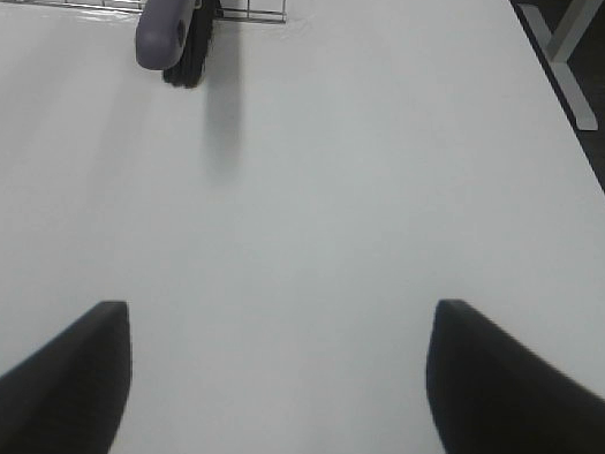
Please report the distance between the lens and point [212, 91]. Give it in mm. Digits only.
510

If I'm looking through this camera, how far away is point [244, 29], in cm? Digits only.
57.1

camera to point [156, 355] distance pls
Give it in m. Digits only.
0.360

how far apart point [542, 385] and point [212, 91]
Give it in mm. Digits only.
460

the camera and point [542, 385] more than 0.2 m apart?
no

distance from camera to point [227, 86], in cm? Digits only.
51.6

